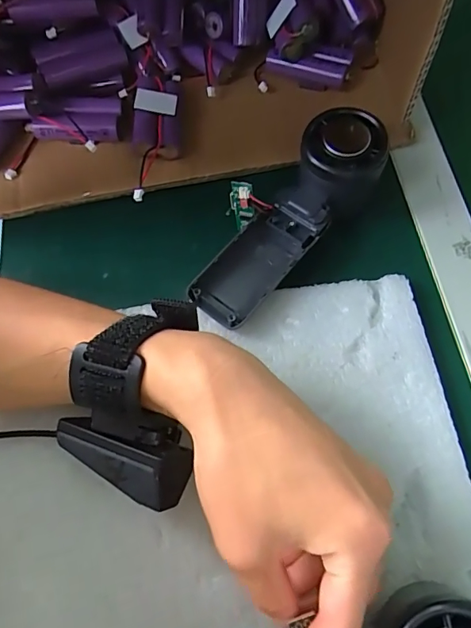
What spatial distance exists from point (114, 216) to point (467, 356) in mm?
267

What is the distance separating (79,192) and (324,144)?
0.587ft

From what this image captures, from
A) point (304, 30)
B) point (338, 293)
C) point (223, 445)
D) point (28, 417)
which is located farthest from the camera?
point (304, 30)

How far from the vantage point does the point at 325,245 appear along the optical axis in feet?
1.057

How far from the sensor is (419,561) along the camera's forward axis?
24.3cm

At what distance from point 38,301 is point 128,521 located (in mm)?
128

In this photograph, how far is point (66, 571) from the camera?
0.784 ft

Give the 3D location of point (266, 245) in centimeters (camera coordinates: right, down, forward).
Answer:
(2.1, -4.6, 31.0)

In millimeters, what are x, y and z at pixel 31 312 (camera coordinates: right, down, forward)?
(-102, -1, 231)

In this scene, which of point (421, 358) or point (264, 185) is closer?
point (421, 358)

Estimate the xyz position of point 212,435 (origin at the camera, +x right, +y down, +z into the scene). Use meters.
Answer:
(-0.009, 0.048, 0.183)

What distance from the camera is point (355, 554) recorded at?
16.9 cm

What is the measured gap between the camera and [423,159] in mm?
351

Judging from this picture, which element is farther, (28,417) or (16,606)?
(28,417)

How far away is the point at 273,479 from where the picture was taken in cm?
17.4

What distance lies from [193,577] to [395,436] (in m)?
0.134

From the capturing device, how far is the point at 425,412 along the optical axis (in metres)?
0.269

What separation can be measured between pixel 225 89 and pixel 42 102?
14.4 cm

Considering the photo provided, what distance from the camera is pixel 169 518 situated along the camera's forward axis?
0.252m

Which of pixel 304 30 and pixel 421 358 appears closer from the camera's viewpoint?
pixel 421 358

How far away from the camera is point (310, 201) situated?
30.4cm

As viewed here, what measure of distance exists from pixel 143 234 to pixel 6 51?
17.3 centimetres

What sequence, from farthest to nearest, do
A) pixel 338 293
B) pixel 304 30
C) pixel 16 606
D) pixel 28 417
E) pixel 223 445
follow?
pixel 304 30 > pixel 338 293 > pixel 28 417 > pixel 16 606 > pixel 223 445
